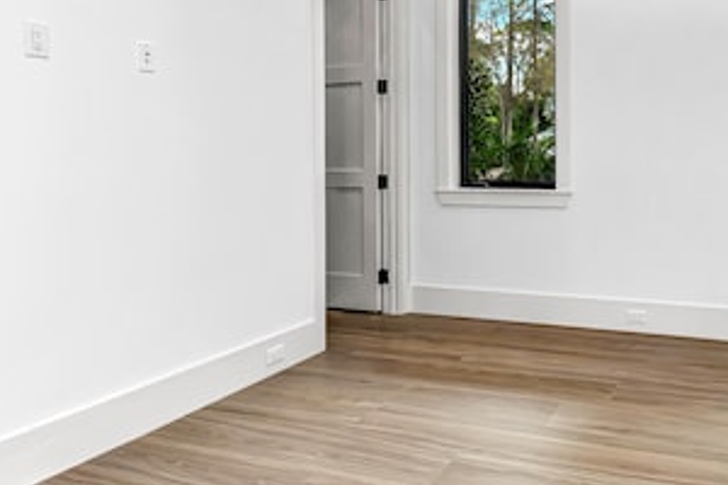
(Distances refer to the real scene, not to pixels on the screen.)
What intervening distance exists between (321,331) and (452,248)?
0.98m

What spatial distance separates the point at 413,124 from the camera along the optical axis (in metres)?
4.18

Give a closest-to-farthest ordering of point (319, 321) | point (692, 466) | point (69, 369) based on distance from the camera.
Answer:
1. point (692, 466)
2. point (69, 369)
3. point (319, 321)

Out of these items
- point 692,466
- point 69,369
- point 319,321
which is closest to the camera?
point 692,466

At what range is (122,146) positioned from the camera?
8.46 feet

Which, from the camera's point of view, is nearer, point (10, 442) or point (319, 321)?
point (10, 442)

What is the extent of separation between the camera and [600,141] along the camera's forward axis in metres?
3.58

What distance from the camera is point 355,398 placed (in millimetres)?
2928

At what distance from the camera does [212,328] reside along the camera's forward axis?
119 inches

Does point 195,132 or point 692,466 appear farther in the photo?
point 195,132

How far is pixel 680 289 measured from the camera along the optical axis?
3.45 metres

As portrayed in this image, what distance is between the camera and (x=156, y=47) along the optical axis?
265 centimetres

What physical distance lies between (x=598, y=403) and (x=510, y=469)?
66 centimetres

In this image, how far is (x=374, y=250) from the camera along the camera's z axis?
4325 mm

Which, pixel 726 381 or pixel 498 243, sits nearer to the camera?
pixel 726 381

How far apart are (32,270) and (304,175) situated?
131cm

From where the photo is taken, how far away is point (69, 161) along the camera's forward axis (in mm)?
2426

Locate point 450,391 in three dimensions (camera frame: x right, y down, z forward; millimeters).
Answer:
(370, 592, 2931)

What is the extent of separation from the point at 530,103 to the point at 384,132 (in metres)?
0.88

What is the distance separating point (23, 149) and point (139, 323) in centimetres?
73

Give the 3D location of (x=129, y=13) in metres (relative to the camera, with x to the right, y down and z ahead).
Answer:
(-0.77, -0.79, 2.54)

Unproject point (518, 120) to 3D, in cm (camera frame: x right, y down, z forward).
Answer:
(91, -72, 401)

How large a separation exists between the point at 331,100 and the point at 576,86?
5.05 feet
